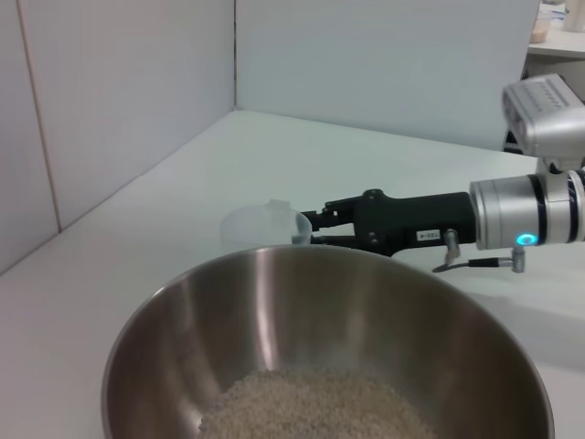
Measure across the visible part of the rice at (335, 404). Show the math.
True size ≈ 12.7 cm
Edges: (215, 404), (409, 404)
Size in the image = 409 − 215 = 194 px
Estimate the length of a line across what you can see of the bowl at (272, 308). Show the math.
True size ≈ 22.0 cm
Edges: (115, 342), (515, 342)
Size in the image = 515 − 115 = 400 px
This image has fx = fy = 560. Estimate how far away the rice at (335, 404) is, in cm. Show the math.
Distance from the camera = focal length × true size ÷ size in the image = 560 × 12.7 ÷ 194 = 36.7 cm
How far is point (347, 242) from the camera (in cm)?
45.5
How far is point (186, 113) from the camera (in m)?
0.711
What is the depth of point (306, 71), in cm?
78.9
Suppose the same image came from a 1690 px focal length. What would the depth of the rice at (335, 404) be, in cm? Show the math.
Distance from the camera = focal length × true size ÷ size in the image = 1690 × 12.7 ÷ 194 = 110.6 cm
